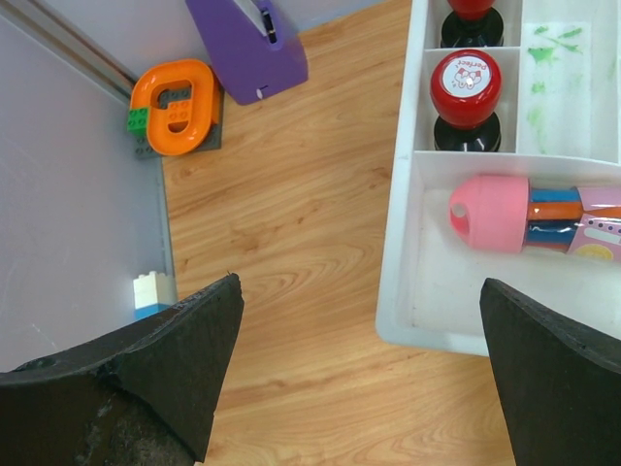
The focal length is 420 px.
Q1. After a 90-degree clockwise rotation of the image, is the pink cap at [489, 201] positioned below or above the purple stapler at [246, 29]?
[a] below [b] above
A1. a

Q2. If a pan meant to centre the pink cap at [489, 201] went the right way but far too far, which edge of the view would the pink cap at [489, 201] drift toward, left or right?
[a] left [b] right
A2. a

